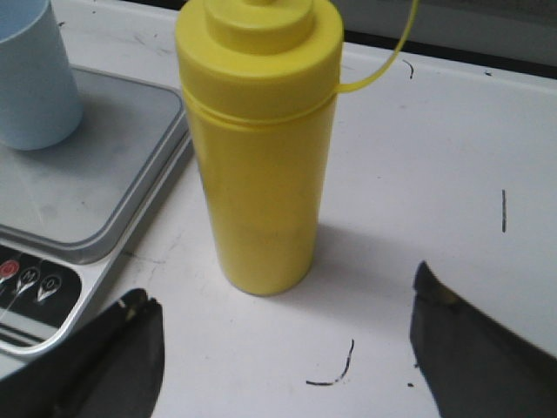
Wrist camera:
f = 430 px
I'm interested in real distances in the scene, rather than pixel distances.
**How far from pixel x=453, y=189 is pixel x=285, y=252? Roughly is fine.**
~16 centimetres

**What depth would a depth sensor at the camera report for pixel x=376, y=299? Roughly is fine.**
Approximately 27 centimetres.

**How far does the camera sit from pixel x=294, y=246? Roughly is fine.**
It's 23 centimetres away.

